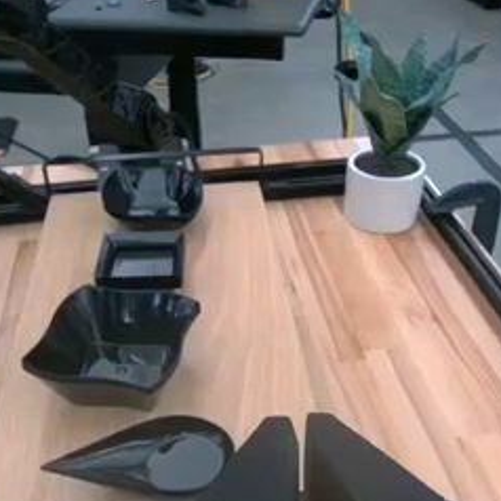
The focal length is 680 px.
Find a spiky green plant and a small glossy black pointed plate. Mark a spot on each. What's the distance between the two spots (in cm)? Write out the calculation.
Spiky green plant: pixel (398, 91), depth ~ 74.6 cm
Small glossy black pointed plate: pixel (165, 457), depth ~ 35.9 cm
Gap in the image plane ~ 39.2 cm
Depth gap = 74.6 - 35.9 = 38.7 cm
Distance = sqrt(gap in the image plane**2 + depth gap**2) = sqrt(39.2**2 + 38.7**2) = 55.1 cm
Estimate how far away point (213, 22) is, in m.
1.12
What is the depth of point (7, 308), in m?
0.75
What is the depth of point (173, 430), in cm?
37.2
